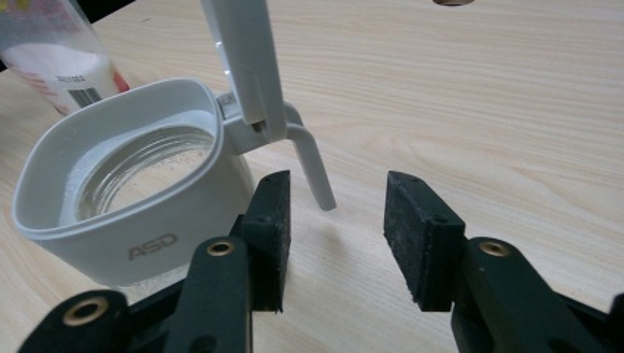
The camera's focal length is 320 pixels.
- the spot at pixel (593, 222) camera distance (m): 0.174
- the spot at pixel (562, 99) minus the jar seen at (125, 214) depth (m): 0.143
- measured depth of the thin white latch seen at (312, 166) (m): 0.157
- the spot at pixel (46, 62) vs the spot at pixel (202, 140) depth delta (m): 0.093
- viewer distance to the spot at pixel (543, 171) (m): 0.201
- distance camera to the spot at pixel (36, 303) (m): 0.199
